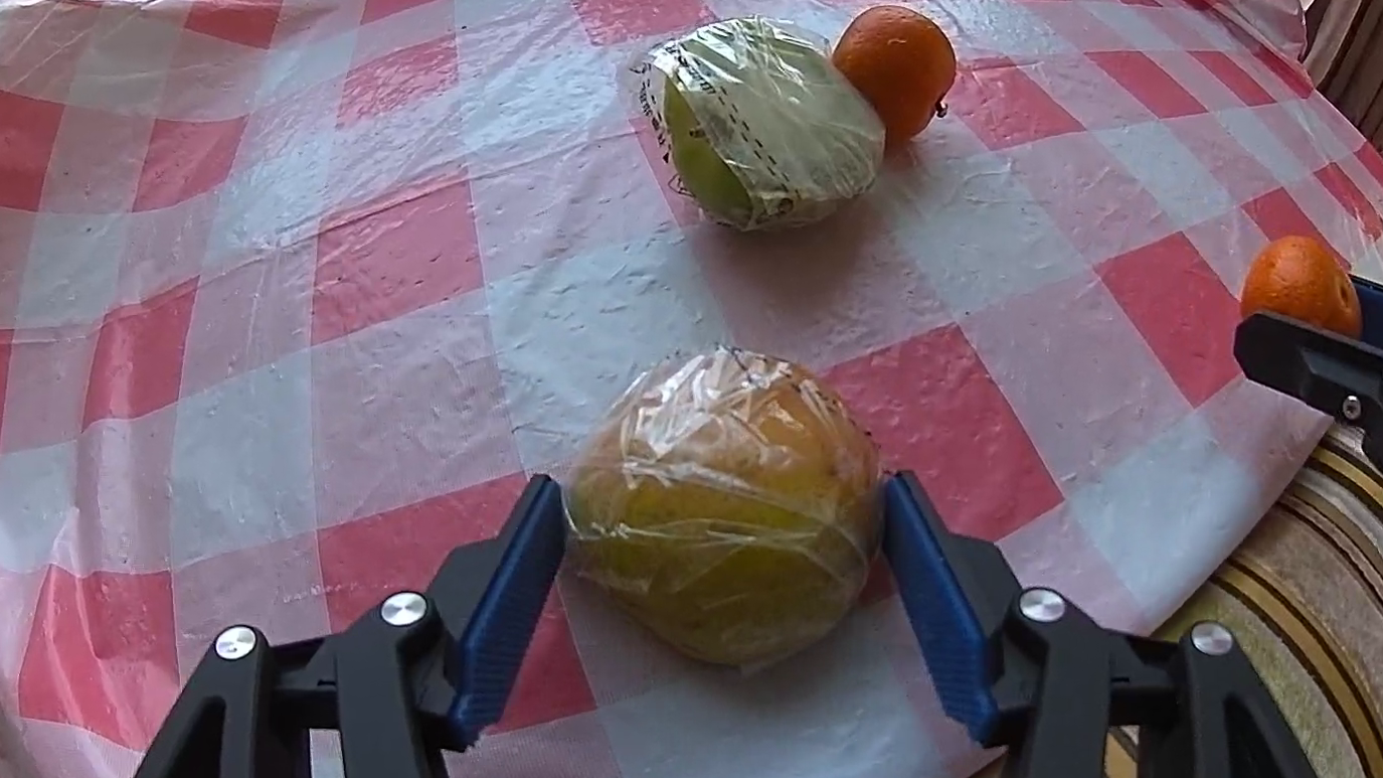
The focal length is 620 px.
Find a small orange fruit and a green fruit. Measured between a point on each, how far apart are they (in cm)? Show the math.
Small orange fruit: at (892, 53), depth: about 16.7 cm
Green fruit: at (708, 180), depth: about 14.7 cm
Offset across the image: about 7.1 cm
Depth offset = 16.7 - 14.7 = 2.0 cm
Straight-line distance = sqrt(offset across the image^2 + depth offset^2) = sqrt(7.1^2 + 2.0^2) = 7.4 cm
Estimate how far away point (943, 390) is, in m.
0.14
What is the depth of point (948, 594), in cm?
8.0
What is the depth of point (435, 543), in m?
0.12
